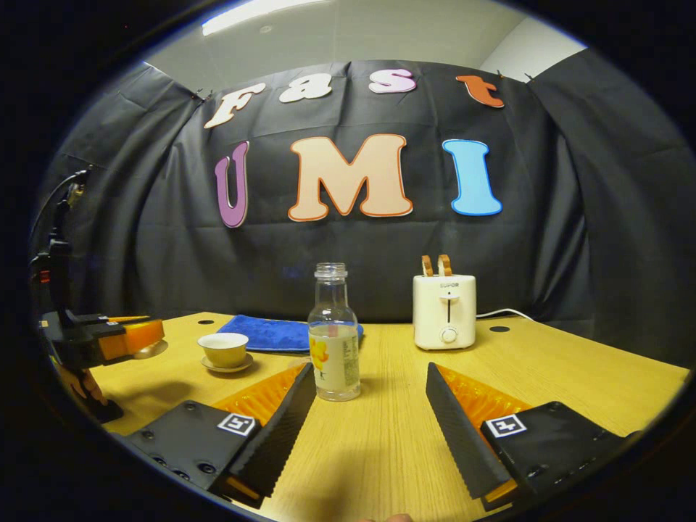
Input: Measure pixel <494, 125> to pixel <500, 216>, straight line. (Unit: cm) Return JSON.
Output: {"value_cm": 42.7}
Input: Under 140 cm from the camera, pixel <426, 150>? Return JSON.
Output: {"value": true}
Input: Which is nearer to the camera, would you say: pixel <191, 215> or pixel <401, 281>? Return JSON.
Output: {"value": "pixel <401, 281>"}
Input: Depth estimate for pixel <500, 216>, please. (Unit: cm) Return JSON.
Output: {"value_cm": 57.7}
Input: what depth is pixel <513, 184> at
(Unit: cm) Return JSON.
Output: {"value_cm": 56.4}
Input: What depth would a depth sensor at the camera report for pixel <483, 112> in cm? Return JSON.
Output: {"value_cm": 58.7}
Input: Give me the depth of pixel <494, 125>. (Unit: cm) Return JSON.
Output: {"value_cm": 57.9}
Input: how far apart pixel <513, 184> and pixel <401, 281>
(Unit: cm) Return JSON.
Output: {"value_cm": 52.6}
